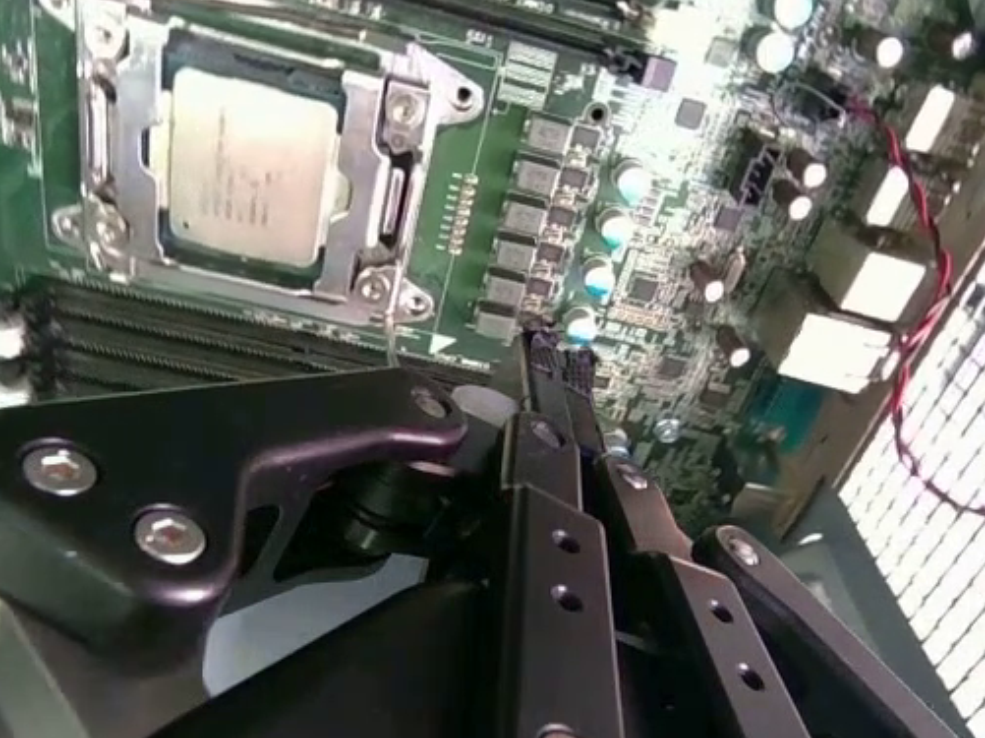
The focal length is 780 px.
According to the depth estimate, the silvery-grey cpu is 19cm from the camera.
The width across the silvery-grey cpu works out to 4cm.
